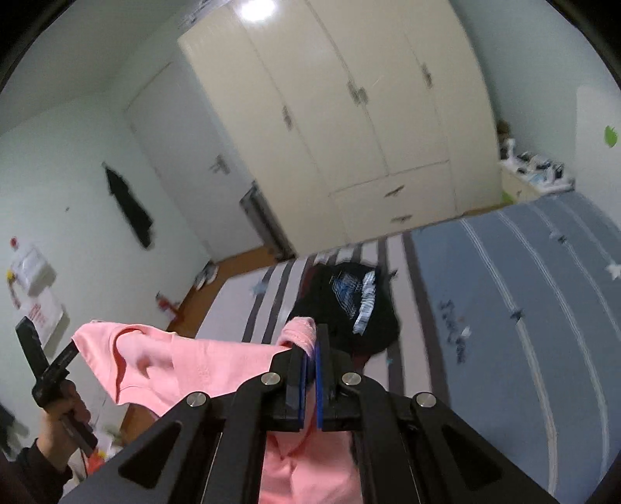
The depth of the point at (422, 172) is 1236 millimetres.
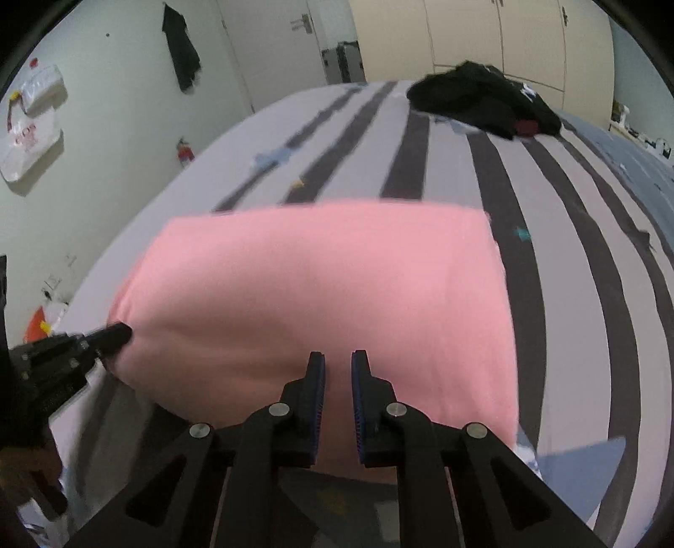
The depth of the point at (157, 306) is 164 millimetres.
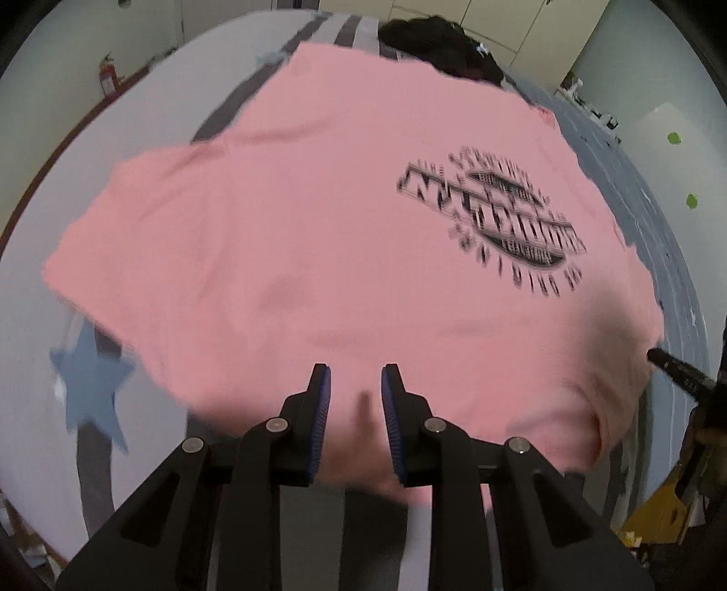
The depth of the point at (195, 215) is 181 millimetres.
